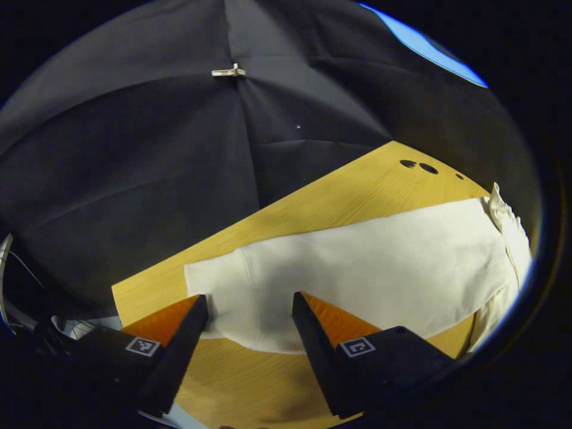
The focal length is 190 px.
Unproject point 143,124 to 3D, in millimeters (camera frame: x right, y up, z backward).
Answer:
(-361, 283, -346)

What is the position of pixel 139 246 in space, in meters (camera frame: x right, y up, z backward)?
(-0.497, -0.128, -0.506)

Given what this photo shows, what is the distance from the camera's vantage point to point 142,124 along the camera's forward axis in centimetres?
34.5

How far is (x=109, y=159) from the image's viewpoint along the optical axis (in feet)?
1.09

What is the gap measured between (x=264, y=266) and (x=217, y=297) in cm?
5.4

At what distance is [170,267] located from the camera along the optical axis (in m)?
0.17

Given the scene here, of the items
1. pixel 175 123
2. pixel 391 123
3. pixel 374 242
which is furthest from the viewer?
pixel 391 123

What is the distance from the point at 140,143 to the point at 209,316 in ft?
1.69

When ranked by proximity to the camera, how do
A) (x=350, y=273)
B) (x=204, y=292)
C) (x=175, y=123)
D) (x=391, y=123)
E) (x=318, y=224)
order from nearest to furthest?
(x=204, y=292)
(x=350, y=273)
(x=318, y=224)
(x=175, y=123)
(x=391, y=123)

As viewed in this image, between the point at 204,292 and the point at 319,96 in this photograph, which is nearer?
the point at 204,292

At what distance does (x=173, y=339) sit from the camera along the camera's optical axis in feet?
0.22

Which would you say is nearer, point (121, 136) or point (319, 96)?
point (121, 136)

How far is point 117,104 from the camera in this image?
26.2 cm

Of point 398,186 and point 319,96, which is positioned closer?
point 398,186

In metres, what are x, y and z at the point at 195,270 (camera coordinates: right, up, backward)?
(-0.087, -0.063, -0.165)

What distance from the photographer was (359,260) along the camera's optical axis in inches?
7.02

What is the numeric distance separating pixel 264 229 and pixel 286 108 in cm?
47.1

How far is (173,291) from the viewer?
0.15 metres

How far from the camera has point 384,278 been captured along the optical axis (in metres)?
0.16

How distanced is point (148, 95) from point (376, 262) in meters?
0.62

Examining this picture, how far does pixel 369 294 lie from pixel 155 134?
58.4 cm

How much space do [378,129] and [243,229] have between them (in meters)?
0.55

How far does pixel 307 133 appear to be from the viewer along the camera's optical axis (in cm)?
54.8
